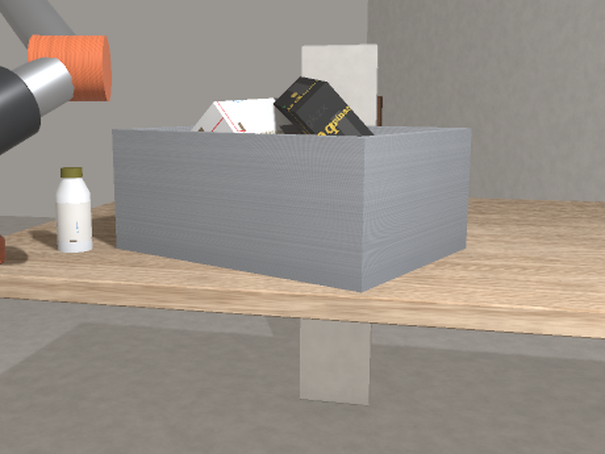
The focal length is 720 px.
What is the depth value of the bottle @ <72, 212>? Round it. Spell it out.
ninety-eight centimetres
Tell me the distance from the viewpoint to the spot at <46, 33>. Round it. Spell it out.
seventy centimetres
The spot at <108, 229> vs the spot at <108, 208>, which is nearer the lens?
the spot at <108, 229>
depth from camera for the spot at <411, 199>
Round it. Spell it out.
eighty-eight centimetres
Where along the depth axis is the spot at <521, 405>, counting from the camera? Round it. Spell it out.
two hundred thirty-six centimetres
